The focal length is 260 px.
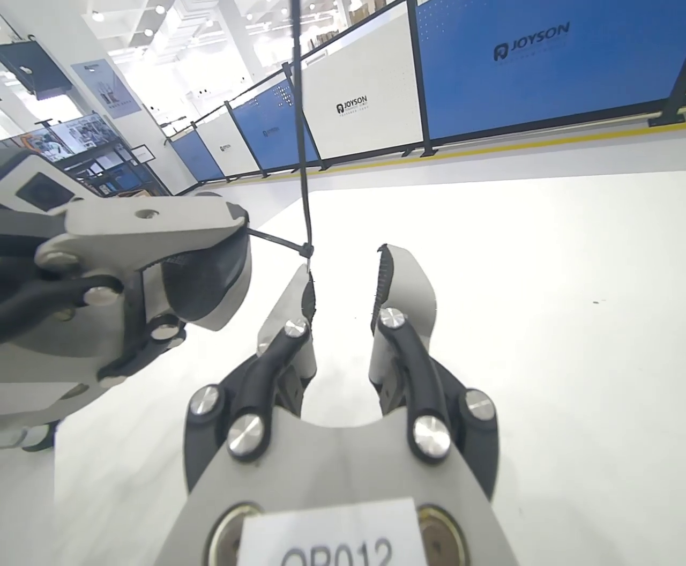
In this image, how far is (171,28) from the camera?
14.413ft

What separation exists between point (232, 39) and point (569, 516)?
20.820 ft

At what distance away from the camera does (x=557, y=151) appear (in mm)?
1534

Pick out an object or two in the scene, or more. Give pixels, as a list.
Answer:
- black zip tie (302, 161)

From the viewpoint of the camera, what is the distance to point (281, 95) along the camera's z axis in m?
2.676

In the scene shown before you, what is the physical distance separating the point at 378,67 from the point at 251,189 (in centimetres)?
217.0

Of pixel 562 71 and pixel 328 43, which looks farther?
pixel 328 43

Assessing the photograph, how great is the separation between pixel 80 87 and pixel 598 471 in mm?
5923

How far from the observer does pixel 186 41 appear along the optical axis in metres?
4.538

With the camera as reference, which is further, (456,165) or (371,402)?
(456,165)

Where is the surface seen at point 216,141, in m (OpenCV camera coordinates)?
(-2.081, -2.049, 3.799)

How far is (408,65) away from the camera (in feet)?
6.318

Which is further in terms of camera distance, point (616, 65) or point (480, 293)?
point (616, 65)

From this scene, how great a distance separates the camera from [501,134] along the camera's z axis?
1950 millimetres

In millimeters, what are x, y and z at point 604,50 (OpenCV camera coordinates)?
(1470, -1261, 1378)

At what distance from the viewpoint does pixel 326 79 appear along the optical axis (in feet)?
7.581

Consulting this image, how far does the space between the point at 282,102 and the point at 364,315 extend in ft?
10.634

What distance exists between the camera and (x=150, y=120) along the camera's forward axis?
161.71 inches
